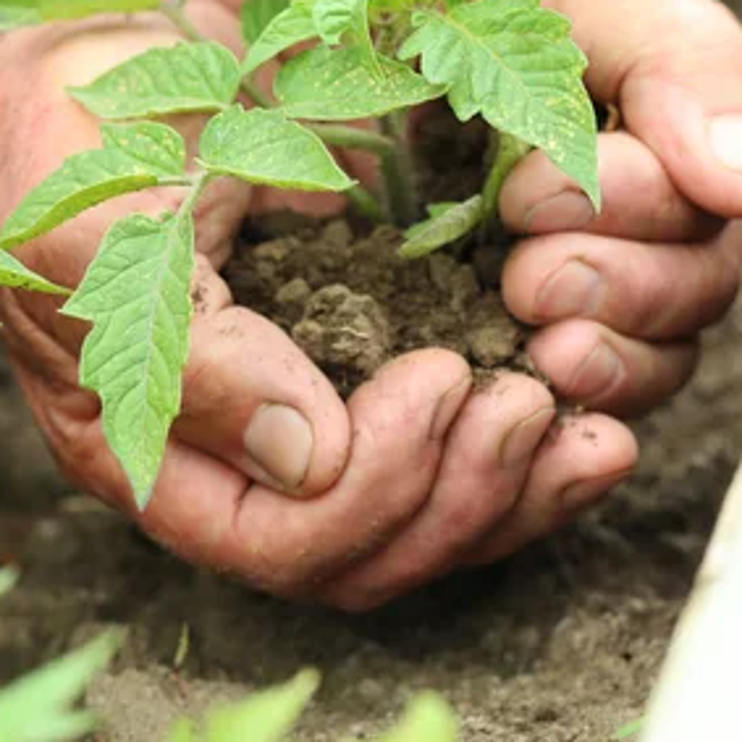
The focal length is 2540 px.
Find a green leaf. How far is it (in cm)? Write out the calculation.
Pixel: (137, 336)
Endpoints: (137, 504), (142, 216)
Apparent size = sqrt((142 - 137)^2 + (504 - 216)^2) = 288 px
Real size: about 4.9 cm
Depth = focal length * real size / apparent size = 2540 * 4.9 / 288 = 43.2 cm
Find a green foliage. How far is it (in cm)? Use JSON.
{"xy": [323, 43], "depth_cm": 45.0}
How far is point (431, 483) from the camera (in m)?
0.478
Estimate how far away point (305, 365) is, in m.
0.472
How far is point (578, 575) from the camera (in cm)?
52.7
